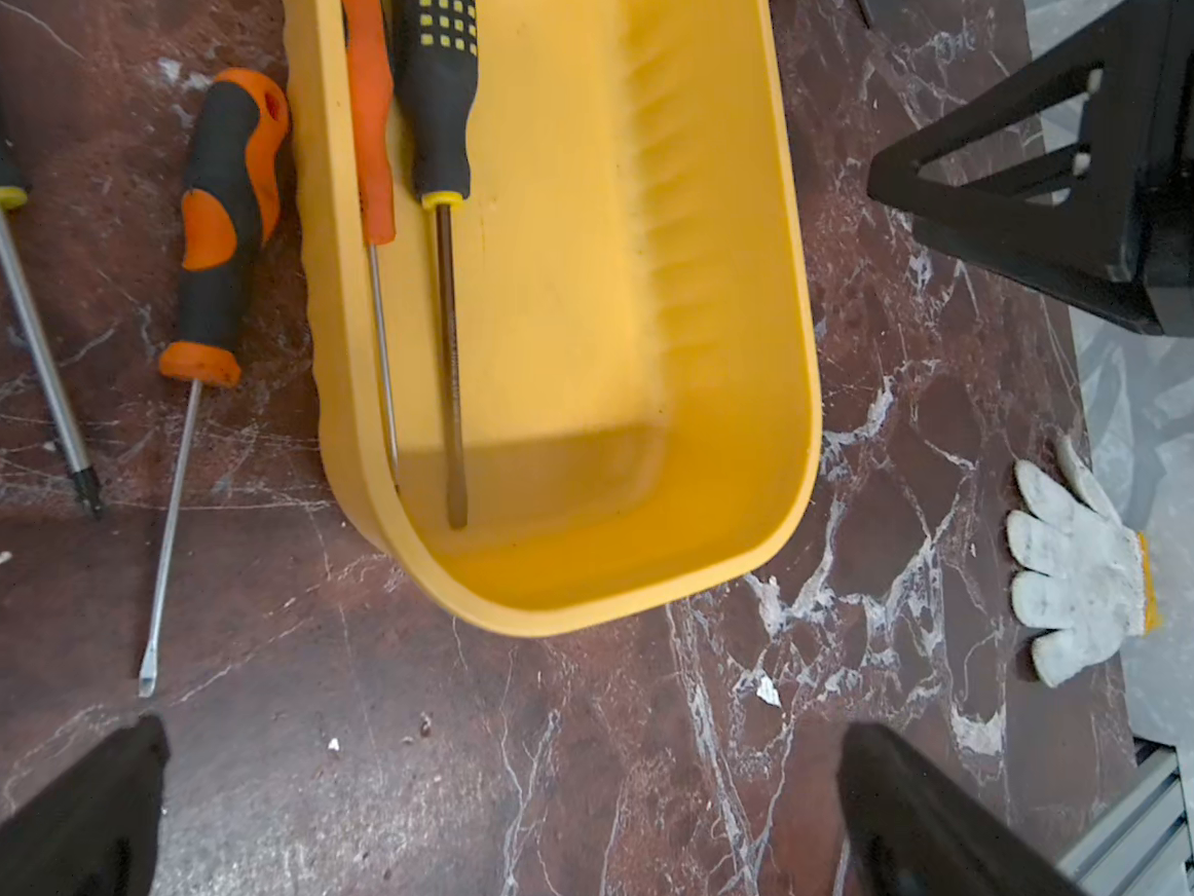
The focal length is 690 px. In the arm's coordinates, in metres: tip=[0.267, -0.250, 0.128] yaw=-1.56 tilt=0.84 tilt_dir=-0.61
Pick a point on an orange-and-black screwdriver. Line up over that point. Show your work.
Orange-and-black screwdriver: at (367, 50)
Spot straight below the gripper: (264, 633)
Error right in the image ~ 0.013 m
Error up in the image ~ 0.155 m
Image right, in the arm's axes = (cos(yaw), sin(yaw)) = (cos(-1.56), sin(-1.56)) = (0.011, -1.000)
Image up, in the arm's axes = (-sin(yaw), cos(yaw)) = (1.000, 0.011)
Move = error right * image right + error up * image up = 0.013 * (0.011, -1.000) + 0.155 * (1.000, 0.011) = (0.155, -0.011) m
Goal = tip + move = (0.267, -0.250) + (0.155, -0.011) = (0.422, -0.261) m
Distance to move = sqrt(0.155**2 + (-0.011)**2) = 0.155 m
Lined up to begin with (within 0.02 m)? 0.155 >= 0.02, so no
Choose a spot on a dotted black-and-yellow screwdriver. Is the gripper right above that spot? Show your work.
Dotted black-and-yellow screwdriver: at (435, 25)
Spot straight below the gripper: (264, 633)
Error right in the image ~ 0.032 m
Error up in the image ~ 0.168 m
Image right, in the arm's axes = (cos(yaw), sin(yaw)) = (cos(-1.56), sin(-1.56)) = (0.011, -1.000)
Image up, in the arm's axes = (-sin(yaw), cos(yaw)) = (1.000, 0.011)
Move = error right * image right + error up * image up = 0.032 * (0.011, -1.000) + 0.168 * (1.000, 0.011) = (0.168, -0.030) m
Goal = tip + move = (0.267, -0.250) + (0.168, -0.030) = (0.435, -0.280) m
Distance to move = sqrt(0.168**2 + (-0.030)**2) = 0.171 m
Lined up (within 0.02 m)? 0.171 >= 0.02, so no
